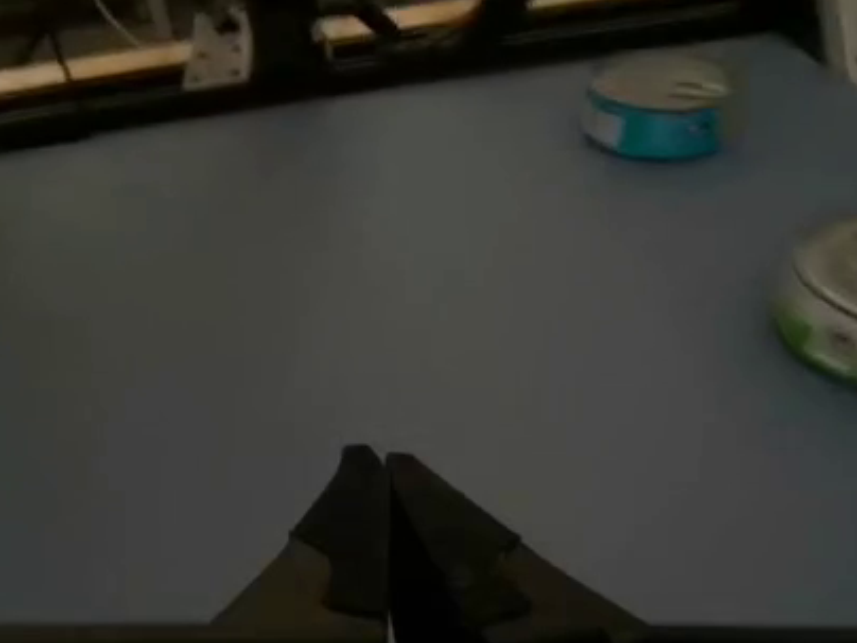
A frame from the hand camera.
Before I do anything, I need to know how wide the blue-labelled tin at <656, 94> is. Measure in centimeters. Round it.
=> Just about 7 cm.
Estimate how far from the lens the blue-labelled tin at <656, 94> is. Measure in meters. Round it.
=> 0.39 m, roughly.
